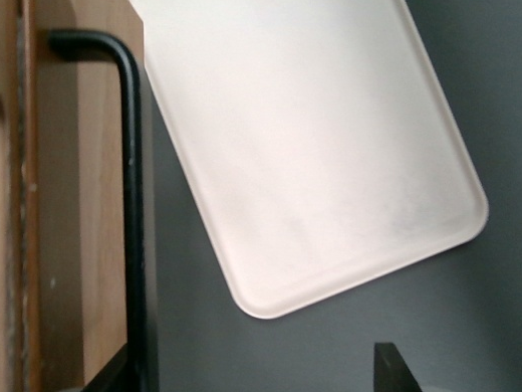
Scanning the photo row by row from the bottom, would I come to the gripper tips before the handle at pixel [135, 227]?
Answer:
Yes.
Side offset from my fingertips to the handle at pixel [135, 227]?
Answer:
38 millimeters to the left.
